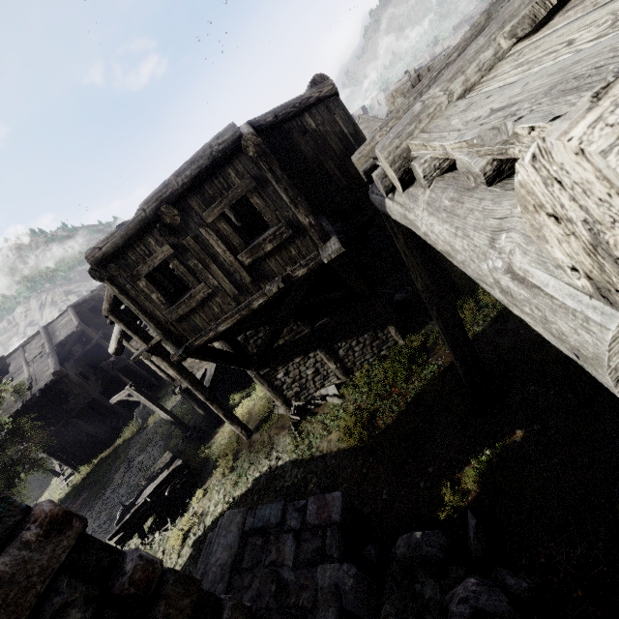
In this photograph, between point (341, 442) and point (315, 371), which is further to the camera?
point (315, 371)

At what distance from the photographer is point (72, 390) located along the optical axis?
2288 cm

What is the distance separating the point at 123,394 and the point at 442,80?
15.7m

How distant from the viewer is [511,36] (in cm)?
205

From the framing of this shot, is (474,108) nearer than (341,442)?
Yes

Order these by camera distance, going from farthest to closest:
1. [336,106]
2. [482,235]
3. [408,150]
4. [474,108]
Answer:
[336,106] > [408,150] > [474,108] > [482,235]

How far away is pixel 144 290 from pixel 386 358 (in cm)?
781

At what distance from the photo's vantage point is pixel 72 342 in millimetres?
24328

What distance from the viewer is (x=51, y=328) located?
25.1 m

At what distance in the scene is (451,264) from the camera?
13812 millimetres

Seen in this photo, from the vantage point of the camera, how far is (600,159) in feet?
1.66

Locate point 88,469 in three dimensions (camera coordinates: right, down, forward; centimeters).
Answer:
(-1667, 1207, 2334)

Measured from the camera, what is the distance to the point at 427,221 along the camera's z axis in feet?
7.03

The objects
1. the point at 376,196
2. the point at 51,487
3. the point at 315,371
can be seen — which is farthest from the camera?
the point at 51,487

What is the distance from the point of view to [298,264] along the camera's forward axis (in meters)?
7.14

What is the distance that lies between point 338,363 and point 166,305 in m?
6.05

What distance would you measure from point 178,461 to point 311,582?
392 inches

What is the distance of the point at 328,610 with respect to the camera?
496 centimetres

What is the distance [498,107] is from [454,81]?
1.20 meters

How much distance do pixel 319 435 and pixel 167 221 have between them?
24.6 feet

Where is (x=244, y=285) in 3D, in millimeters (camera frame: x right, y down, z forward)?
(-1552, -563, 7359)

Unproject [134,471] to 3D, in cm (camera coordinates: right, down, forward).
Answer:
(-987, 916, 1750)

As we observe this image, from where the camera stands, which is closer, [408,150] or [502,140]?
[502,140]
